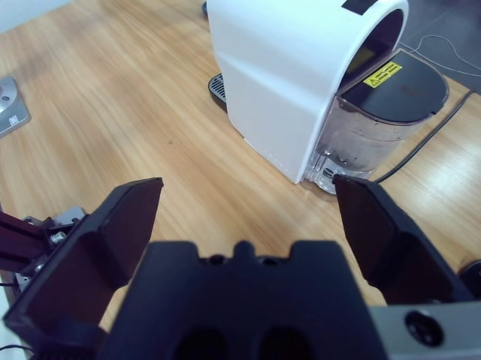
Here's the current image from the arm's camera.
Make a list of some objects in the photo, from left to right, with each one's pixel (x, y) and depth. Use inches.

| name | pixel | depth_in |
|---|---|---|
| silver metal device | [14, 114] | 16.7 |
| white coffee machine | [319, 89] | 8.0 |
| black round object | [418, 91] | 7.6 |

